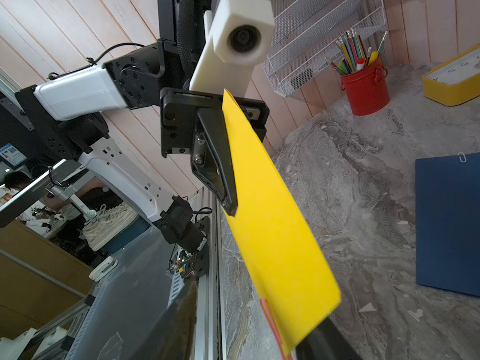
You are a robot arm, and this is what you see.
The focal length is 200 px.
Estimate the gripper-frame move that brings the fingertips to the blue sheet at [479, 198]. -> Right: 12.4 inches, down: 2.2 inches and forward: 6.8 inches
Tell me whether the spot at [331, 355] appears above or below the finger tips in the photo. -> Below
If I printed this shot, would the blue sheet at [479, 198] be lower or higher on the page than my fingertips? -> Higher
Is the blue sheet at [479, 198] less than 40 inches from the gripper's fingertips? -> Yes
